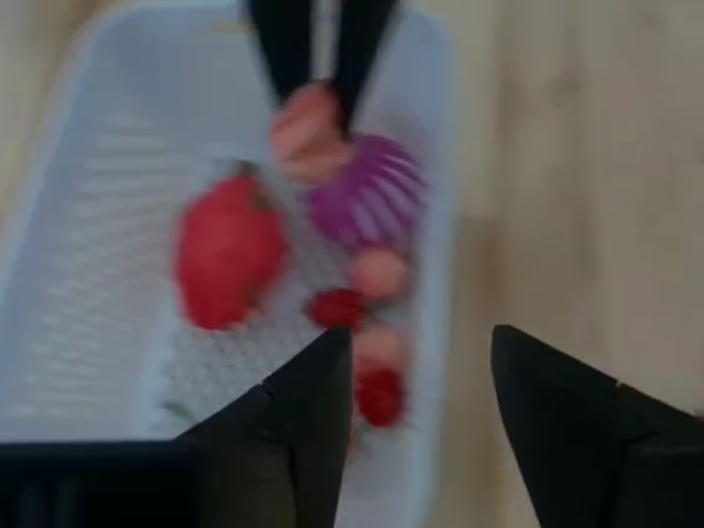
Which is nearer in depth, the point at 665,187 or the purple ribbed ball at 368,191?
Answer:
The purple ribbed ball at 368,191
Which is nearer in depth, the point at 610,396 or the point at 691,280?
Answer:
The point at 610,396
Find the depth of the point at 200,219.
Answer:
22.0 centimetres
From the viewpoint of this shot, is the point at 351,179 under 40 centimetres away? Answer yes or no.
Answer:
Yes
Let me know the depth of the point at 121,138.
Answer:
22.8 centimetres
